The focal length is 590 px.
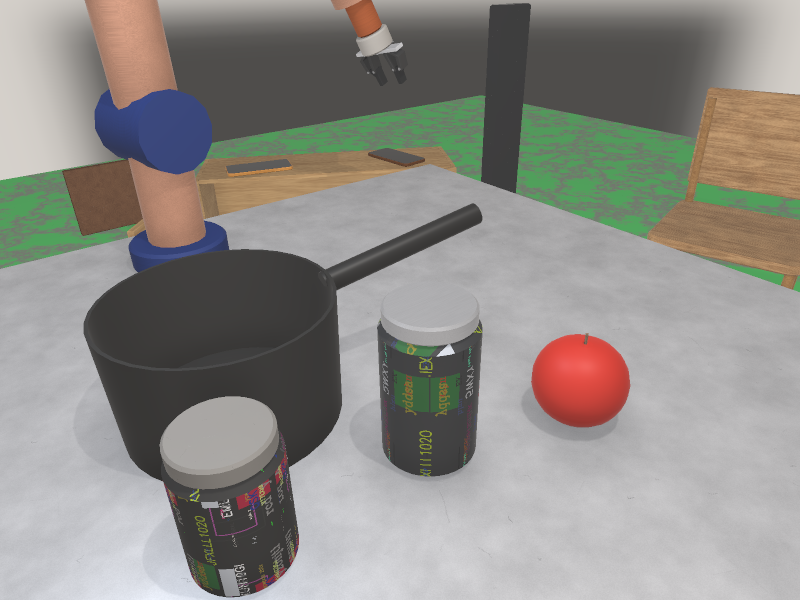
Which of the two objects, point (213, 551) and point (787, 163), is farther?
point (787, 163)

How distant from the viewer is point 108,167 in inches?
121.77

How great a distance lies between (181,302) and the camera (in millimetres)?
576

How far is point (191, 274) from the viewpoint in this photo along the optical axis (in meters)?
0.571

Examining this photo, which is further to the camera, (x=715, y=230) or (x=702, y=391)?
(x=715, y=230)

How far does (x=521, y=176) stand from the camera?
389.9cm

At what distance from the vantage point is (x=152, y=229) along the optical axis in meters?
0.773

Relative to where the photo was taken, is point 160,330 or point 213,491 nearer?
point 213,491

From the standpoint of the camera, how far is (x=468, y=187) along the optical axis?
1.077 m

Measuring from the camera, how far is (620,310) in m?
0.686

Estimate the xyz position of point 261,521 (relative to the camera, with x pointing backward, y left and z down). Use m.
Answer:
(-0.354, 0.083, 0.133)

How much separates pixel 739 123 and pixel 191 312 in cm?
199.3

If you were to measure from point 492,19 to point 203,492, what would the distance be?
4.806ft

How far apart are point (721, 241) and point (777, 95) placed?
50.0cm

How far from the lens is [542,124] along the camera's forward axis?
5.154 m

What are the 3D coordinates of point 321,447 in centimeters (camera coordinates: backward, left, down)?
(-49.9, 6.6, 12.4)

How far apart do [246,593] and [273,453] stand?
99mm
